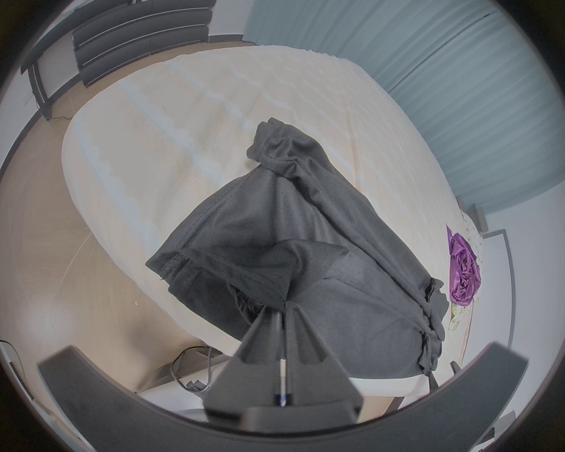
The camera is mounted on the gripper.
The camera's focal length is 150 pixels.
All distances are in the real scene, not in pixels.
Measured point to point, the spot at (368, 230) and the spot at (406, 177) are 10.9 in apart.
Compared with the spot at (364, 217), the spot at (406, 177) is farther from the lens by 5.3 in.
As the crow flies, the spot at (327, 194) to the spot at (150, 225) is 6.3 in.
